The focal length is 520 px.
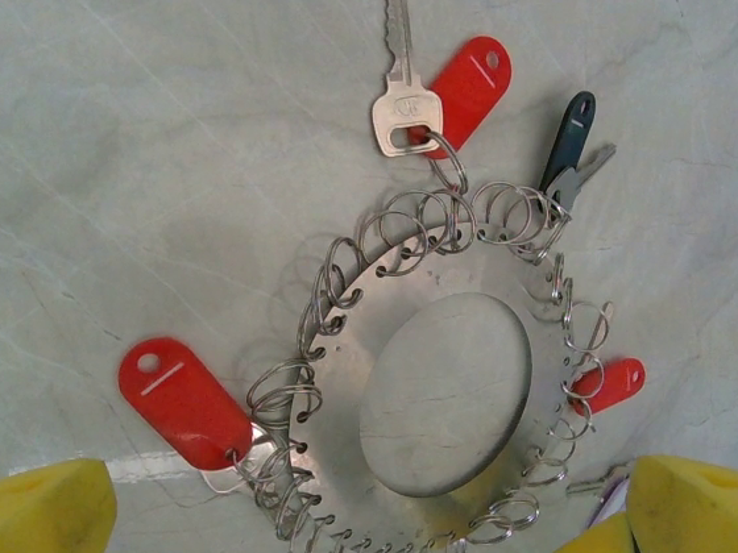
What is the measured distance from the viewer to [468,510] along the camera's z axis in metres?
0.229

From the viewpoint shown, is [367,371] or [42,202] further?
[367,371]

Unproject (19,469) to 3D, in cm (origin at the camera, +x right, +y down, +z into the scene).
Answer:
(-9.3, 5.1, 13.5)

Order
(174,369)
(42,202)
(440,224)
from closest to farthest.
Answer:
(42,202)
(174,369)
(440,224)

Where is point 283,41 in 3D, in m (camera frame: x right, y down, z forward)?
(-0.024, -0.067, 0.148)

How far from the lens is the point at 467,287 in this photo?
202 millimetres

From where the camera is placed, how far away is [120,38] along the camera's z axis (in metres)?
0.127

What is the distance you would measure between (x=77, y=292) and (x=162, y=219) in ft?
0.095

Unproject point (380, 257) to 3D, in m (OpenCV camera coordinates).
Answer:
(0.004, -0.006, 0.178)

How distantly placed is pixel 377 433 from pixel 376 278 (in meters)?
0.061

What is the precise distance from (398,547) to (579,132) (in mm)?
183

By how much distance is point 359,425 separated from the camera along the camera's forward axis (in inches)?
7.43

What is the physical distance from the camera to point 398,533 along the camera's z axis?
21.0cm

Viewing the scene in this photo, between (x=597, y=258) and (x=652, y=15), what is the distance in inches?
4.22

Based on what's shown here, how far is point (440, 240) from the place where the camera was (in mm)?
191

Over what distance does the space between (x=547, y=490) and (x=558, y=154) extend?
6.57 inches

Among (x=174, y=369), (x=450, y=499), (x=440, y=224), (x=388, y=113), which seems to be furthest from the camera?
(x=450, y=499)

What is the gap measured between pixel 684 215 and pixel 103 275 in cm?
27.2

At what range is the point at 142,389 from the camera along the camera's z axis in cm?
14.3

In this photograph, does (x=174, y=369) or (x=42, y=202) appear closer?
(x=42, y=202)

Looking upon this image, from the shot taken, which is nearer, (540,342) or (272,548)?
(272,548)

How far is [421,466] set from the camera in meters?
0.209

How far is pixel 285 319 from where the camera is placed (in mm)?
165
